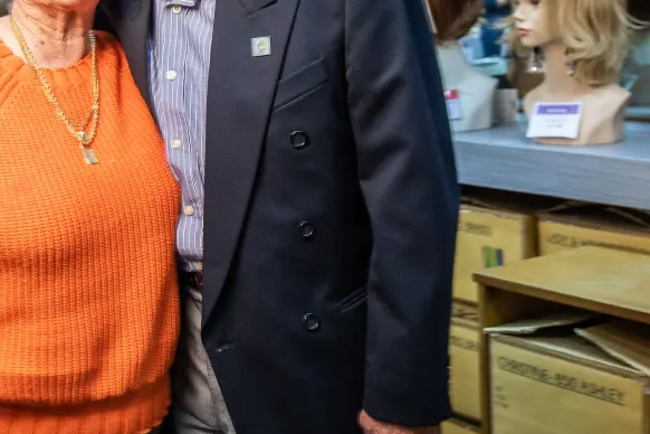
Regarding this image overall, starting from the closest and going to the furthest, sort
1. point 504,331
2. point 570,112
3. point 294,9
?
point 294,9 → point 504,331 → point 570,112

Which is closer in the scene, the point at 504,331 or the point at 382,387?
the point at 382,387

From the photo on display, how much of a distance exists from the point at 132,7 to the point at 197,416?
61 centimetres

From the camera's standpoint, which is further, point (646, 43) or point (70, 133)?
point (646, 43)

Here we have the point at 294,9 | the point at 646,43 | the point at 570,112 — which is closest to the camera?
the point at 294,9

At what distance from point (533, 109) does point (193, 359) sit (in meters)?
1.40

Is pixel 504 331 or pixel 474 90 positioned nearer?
pixel 504 331

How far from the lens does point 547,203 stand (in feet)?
9.02

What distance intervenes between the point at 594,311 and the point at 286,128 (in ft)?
3.04

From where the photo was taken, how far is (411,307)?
55.5 inches

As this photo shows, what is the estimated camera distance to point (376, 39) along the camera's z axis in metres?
1.38

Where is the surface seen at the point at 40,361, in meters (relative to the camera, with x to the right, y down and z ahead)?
(-0.37, 0.19, 1.41)

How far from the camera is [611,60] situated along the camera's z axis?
2588 millimetres

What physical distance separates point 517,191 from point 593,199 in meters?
0.31

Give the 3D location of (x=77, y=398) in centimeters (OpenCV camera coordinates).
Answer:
(-33, 24, 145)

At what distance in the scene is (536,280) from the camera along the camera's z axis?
2.09 meters

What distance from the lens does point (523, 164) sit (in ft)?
8.58

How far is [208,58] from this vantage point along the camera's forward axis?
4.84ft

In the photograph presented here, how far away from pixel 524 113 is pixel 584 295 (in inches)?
44.1

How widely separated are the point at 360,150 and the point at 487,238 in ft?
4.57

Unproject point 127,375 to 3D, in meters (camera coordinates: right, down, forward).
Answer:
(-0.27, 0.21, 1.47)

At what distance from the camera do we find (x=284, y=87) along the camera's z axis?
141 cm

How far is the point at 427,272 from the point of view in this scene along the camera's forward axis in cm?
140
